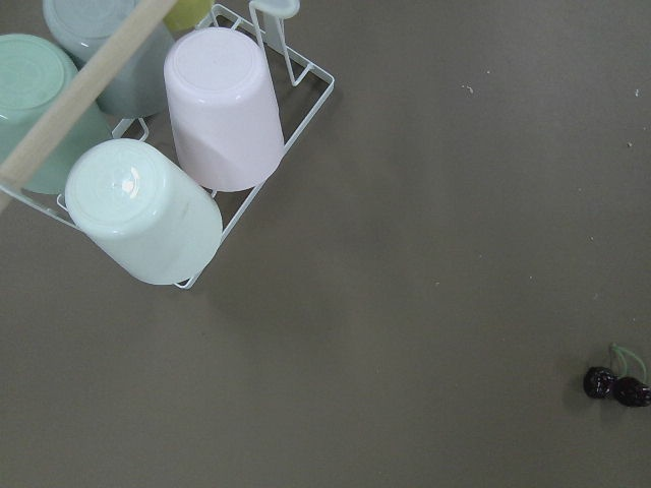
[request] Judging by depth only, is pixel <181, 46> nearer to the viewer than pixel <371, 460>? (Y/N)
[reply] Y.
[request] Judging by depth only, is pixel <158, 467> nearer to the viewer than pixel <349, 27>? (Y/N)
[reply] Y.
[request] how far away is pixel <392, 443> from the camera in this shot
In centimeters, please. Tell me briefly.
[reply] Looks like 38.4cm.
